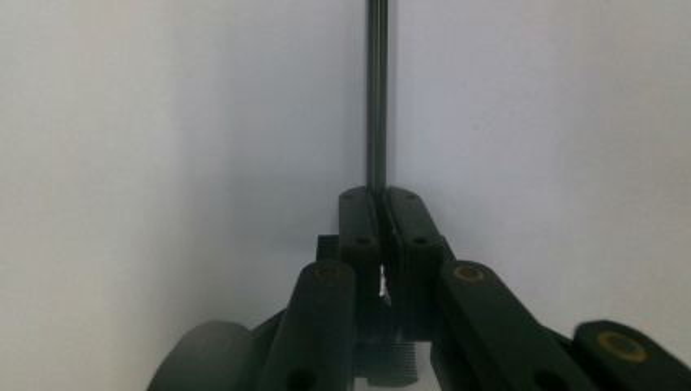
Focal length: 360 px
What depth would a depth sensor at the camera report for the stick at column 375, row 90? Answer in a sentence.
The stick at column 375, row 90 sits about 10.4 cm away.

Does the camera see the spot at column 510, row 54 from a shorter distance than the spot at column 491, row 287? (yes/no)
no

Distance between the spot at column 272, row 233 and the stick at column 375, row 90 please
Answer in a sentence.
The distance is about 5.4 cm.

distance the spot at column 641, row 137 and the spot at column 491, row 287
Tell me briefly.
Roughly 7.7 cm in a straight line.

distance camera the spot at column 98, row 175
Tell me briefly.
Approximately 11.8 cm.

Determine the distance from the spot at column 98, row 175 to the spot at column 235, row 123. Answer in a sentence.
It comes to 5.1 cm.

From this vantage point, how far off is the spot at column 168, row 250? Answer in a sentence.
I'd estimate 11.7 cm.

